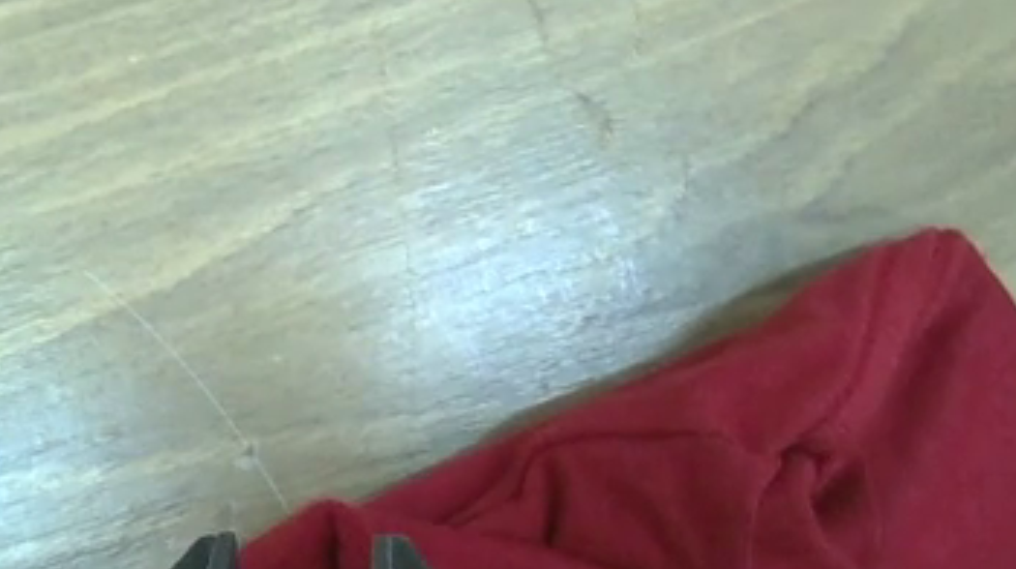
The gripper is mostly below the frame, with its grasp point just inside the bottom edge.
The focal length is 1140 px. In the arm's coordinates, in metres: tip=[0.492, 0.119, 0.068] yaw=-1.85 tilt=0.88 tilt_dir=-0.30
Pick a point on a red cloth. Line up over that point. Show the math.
Red cloth: pixel (857, 526)
Spot straight below the gripper: (303, 535)
Gap right in the picture: about 0.094 m
Gap up in the picture: about 0.000 m
Picture right, in the arm's axes = (cos(yaw), sin(yaw)) = (cos(-1.85), sin(-1.85)) = (-0.276, -0.961)
Picture up, in the arm's axes = (-sin(yaw), cos(yaw)) = (0.961, -0.276)
Move = gap right * picture right + gap up * picture up = 0.094 * (-0.276, -0.961) + 0.000 * (0.961, -0.276) = (-0.026, -0.090) m
New position = tip + move = (0.492, 0.119) + (-0.026, -0.090) = (0.466, 0.029) m
Distance to move = sqrt((-0.026)^2 + (-0.090)^2) = 0.094 m
Already lined up (within 0.02 m)? 0.094 >= 0.02, so no
